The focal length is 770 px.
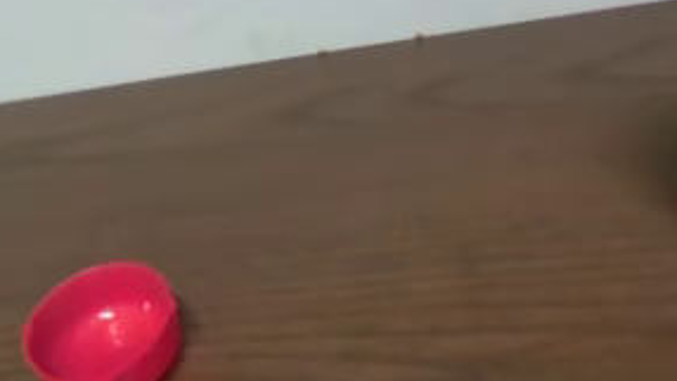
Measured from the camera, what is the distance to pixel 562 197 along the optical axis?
0.404 meters

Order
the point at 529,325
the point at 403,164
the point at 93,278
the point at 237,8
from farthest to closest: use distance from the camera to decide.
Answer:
the point at 237,8, the point at 403,164, the point at 93,278, the point at 529,325

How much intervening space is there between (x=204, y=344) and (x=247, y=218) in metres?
0.098

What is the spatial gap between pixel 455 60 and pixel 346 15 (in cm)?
9.7

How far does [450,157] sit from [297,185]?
9.2 centimetres

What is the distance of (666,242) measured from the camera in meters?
0.360

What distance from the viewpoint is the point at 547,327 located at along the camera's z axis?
0.327 metres

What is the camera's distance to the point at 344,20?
1.974 ft

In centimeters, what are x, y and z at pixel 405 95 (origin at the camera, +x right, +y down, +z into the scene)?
(4.7, -6.5, 53.0)

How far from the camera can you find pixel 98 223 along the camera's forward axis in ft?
1.485

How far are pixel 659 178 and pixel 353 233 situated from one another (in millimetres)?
163

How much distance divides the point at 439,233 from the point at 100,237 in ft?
0.632

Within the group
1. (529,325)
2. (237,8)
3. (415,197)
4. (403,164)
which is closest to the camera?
(529,325)

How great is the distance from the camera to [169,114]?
22.15 inches

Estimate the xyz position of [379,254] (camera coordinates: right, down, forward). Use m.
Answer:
(0.021, 0.032, 0.387)

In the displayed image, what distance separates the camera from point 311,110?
0.531 metres

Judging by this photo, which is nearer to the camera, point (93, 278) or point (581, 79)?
point (93, 278)

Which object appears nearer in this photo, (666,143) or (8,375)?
(8,375)

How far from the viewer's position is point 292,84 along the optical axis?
22.56 inches

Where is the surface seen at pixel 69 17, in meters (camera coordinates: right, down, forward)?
(-0.207, -0.134, 0.592)

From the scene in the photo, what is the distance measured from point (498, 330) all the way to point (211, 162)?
0.234 m

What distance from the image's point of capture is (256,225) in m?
0.424

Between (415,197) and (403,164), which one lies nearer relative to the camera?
(415,197)
